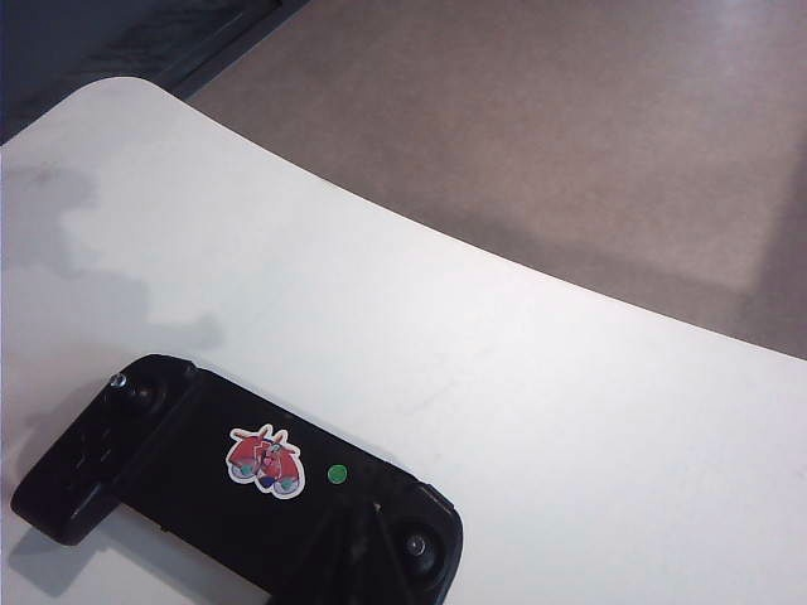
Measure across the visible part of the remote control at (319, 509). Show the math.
Physical size: about 21.5 cm
Opposite edges: (63, 434), (461, 551)
Size in pixels = sqrt((461 - 63)^2 + (551 - 434)^2) = 415 px
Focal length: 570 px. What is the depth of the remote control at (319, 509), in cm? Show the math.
Depth = focal length * physical size / size in pixels = 570 * 21.5 / 415 = 29.5 cm
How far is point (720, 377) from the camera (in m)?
0.359
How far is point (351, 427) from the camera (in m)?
0.343
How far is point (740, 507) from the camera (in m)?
0.317
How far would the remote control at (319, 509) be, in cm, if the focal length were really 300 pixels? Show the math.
Depth = focal length * physical size / size in pixels = 300 * 21.5 / 415 = 15.5 cm
